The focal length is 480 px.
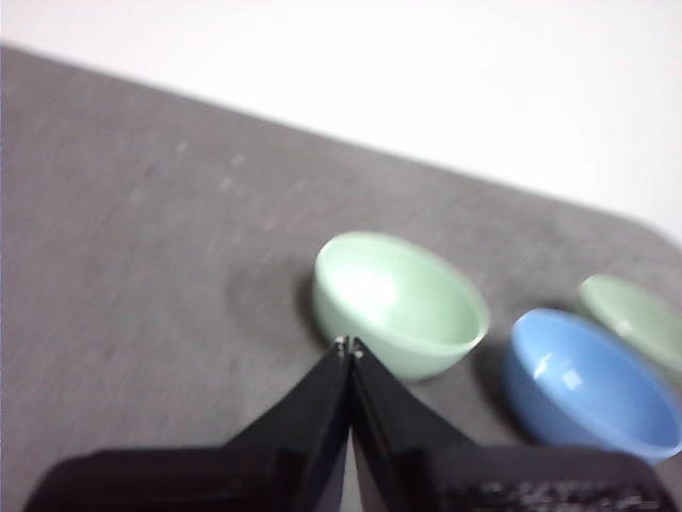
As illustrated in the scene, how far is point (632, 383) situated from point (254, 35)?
0.629m

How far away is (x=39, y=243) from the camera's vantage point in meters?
0.349

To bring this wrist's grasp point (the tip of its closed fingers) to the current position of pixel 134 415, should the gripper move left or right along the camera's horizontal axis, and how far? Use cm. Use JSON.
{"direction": "left", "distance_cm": 11.6}

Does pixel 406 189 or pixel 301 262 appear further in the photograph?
pixel 406 189

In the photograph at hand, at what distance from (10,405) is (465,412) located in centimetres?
28.9

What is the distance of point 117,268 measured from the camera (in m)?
0.356

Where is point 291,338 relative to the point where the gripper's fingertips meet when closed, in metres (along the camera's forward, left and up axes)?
(0.228, 0.043, -0.034)

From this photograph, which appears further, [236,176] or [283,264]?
[236,176]

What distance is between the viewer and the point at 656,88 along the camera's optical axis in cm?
91.4

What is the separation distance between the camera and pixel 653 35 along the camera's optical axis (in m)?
0.849

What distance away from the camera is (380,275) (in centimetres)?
42.7

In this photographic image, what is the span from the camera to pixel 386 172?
774 mm

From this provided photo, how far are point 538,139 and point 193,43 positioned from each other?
0.629 metres

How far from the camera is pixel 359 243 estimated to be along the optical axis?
1.344 feet

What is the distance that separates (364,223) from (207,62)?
345 millimetres

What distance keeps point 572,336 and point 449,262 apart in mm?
176

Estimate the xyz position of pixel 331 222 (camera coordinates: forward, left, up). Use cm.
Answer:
(55.1, 1.9, 3.9)

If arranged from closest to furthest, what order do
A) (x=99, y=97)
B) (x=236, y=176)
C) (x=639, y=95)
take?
(x=236, y=176) → (x=99, y=97) → (x=639, y=95)

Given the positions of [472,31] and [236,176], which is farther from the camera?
[472,31]

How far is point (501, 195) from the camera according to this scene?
35.41 inches

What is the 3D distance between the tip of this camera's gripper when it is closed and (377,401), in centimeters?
3.9

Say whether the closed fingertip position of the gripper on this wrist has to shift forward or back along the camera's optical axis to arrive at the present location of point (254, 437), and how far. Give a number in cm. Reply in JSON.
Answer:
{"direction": "back", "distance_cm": 5.1}

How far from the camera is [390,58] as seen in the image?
761 mm

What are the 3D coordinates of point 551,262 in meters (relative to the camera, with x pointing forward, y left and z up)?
(0.699, -0.292, -0.009)

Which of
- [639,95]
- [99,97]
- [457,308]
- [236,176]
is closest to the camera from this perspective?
[457,308]

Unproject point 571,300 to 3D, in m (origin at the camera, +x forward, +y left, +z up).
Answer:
(0.615, -0.282, -0.055)

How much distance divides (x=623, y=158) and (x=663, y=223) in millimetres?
243
